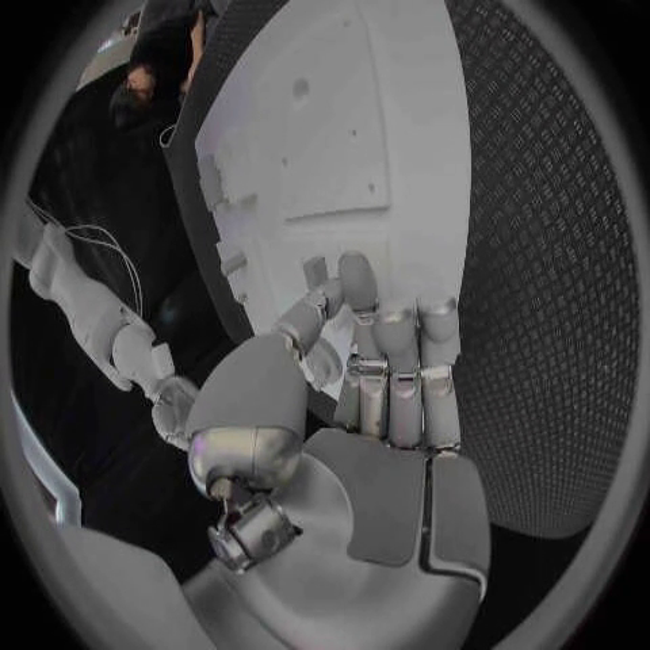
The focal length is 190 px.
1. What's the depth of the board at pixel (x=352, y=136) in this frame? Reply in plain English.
The camera is separated from the board at pixel (x=352, y=136) by 9.2 cm.
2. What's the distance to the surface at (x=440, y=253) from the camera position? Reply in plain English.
The surface at (x=440, y=253) lies at roughly 10.1 cm from the camera.
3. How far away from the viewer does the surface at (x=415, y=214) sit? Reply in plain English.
The surface at (x=415, y=214) sits 10.0 cm from the camera.
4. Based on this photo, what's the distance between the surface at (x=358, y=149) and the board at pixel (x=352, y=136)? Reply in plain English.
Measured point to point, the surface at (x=358, y=149) and the board at pixel (x=352, y=136) are 0.8 cm apart.
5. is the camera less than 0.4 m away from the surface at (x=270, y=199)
yes
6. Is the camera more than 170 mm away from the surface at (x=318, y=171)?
no
